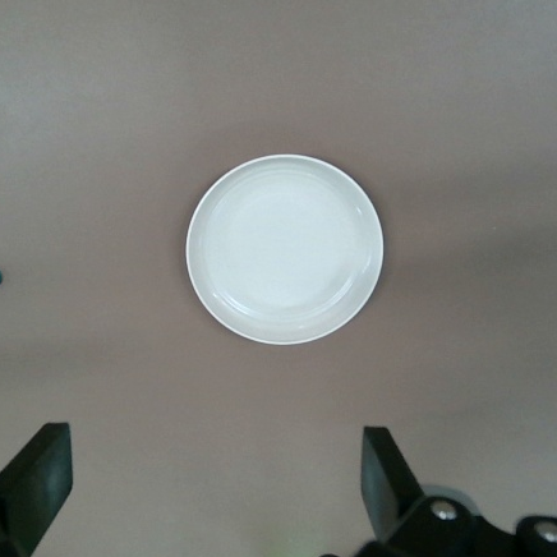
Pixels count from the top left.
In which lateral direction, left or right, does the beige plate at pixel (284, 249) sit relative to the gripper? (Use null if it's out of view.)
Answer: Right, as far as I can tell.
